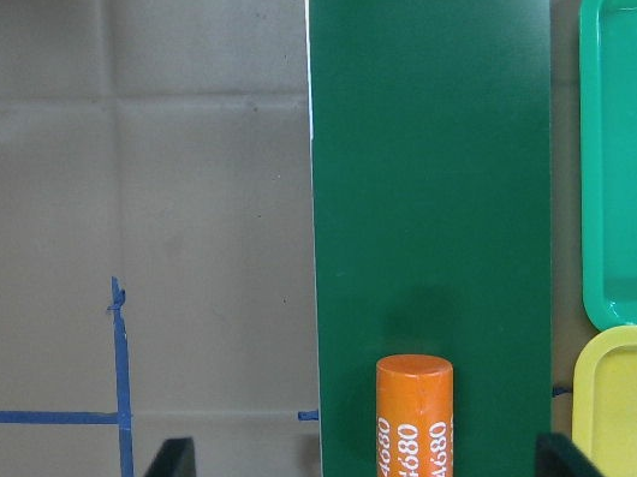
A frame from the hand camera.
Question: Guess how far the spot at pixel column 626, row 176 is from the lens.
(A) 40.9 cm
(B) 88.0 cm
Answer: A

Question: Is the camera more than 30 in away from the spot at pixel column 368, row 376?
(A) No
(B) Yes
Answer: A

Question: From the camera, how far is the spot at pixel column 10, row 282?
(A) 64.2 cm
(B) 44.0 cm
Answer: B

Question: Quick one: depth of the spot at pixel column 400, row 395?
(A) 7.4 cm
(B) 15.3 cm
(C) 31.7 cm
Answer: C

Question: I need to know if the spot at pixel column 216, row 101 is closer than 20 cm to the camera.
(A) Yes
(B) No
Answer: B

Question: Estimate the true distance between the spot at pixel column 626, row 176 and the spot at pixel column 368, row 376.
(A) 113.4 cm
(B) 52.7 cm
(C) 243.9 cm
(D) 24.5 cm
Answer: D

